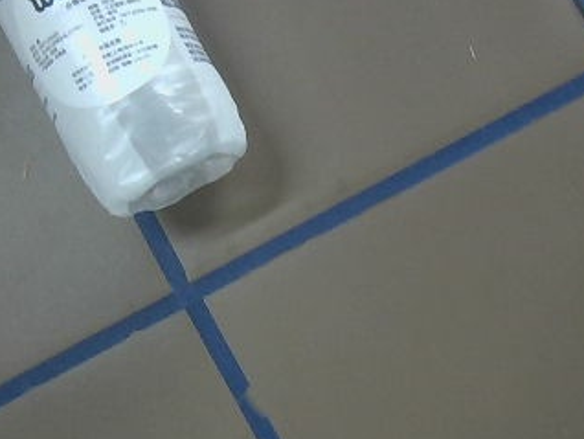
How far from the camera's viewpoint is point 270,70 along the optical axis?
0.424m

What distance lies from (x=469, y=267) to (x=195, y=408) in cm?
15.0

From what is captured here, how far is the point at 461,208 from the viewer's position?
41.0 centimetres

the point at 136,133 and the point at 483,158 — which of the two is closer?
the point at 136,133

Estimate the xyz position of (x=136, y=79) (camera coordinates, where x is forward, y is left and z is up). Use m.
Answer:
(0.354, 0.062, 0.056)

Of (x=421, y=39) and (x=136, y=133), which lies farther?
(x=421, y=39)

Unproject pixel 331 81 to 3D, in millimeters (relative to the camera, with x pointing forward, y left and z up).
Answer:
(421, -19, 67)

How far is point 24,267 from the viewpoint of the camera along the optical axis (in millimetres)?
428

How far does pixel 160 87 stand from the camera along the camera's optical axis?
35.5 cm

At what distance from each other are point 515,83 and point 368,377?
15.9 cm

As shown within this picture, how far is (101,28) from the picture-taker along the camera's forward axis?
13.99 inches

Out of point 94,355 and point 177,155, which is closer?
point 177,155

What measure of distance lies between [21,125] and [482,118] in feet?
0.740

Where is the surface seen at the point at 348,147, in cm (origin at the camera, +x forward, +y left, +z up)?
(41.8, -2.7, 3.5)

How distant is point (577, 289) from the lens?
0.402 metres

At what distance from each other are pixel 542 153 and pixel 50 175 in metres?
0.240

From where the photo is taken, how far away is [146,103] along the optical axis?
1.158 ft

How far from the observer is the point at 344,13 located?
1.389 feet

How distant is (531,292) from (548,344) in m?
0.026

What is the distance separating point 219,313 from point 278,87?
0.114 metres

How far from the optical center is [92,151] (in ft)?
1.184
